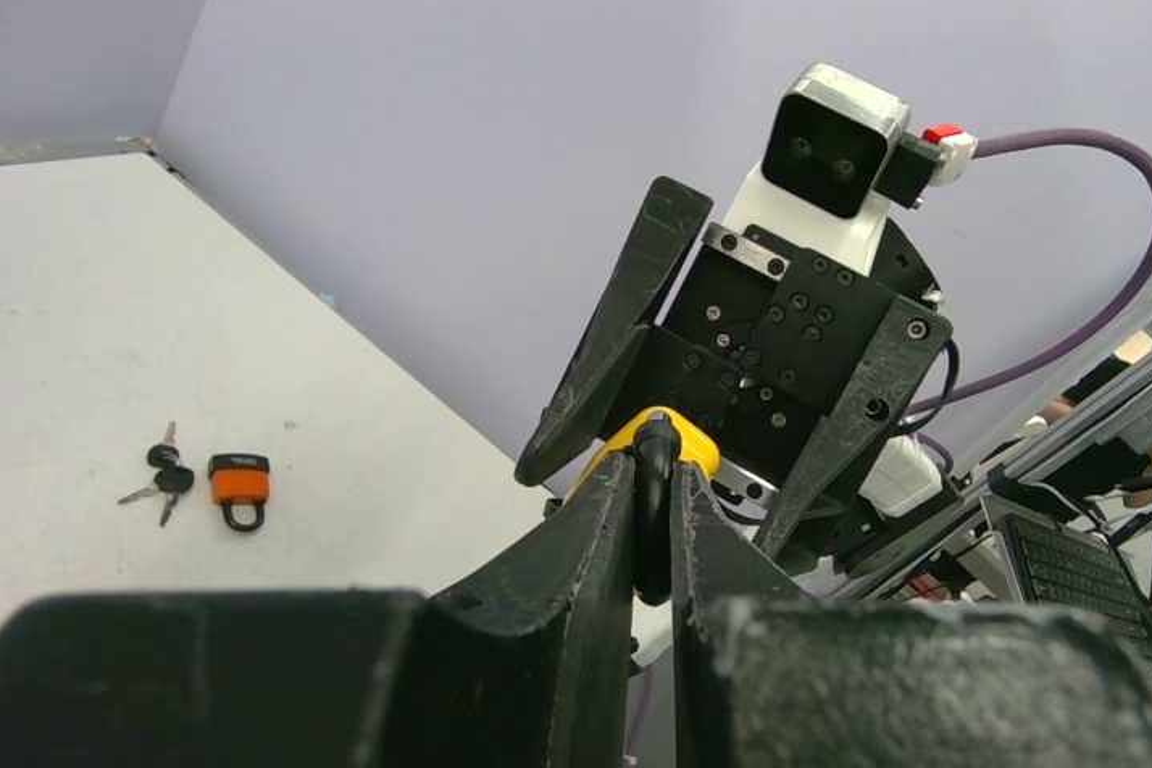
Operator: Give the depth of the key seen at x=162, y=457 relative to the camera. No need to be exact. Answer in a sentence.
Robot: That's 59 centimetres.
Operator: Give the depth of the small orange padlock relative to the camera. No need to be exact. Tell me briefly.
Robot: Estimated at 61 centimetres.
Operator: Need to know how long the small orange padlock is before moving on. No need to be exact. Answer in a sentence.
Robot: I'd put the small orange padlock at 7 centimetres.
